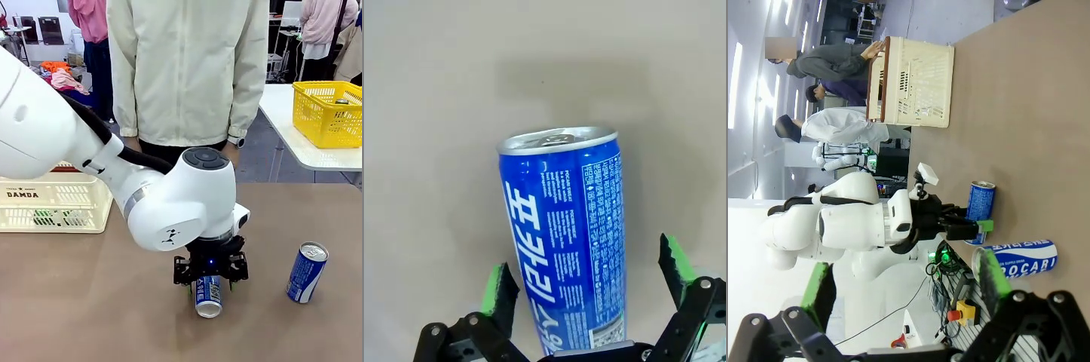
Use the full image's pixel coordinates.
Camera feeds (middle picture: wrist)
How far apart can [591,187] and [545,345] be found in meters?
0.092

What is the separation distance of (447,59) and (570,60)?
0.063 metres

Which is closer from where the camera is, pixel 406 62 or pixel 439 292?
pixel 406 62

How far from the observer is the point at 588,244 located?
100mm

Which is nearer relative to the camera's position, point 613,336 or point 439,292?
point 613,336

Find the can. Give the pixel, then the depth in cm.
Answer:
[565,241], 9.9 cm

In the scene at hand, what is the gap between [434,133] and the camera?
13.6cm

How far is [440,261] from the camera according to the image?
15.8cm

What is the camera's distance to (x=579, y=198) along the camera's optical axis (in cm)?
9.5

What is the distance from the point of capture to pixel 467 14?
0.391 ft

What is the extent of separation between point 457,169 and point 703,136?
142 millimetres

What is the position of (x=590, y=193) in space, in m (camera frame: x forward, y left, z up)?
(0.096, -0.016, -0.004)

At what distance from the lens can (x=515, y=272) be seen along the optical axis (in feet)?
0.535

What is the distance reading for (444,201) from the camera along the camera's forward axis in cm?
14.7

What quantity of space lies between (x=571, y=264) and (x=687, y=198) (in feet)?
0.311

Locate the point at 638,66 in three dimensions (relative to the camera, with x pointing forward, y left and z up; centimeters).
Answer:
(13.0, -4.9, 6.1)

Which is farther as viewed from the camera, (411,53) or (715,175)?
(715,175)

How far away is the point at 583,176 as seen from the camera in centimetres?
9.4
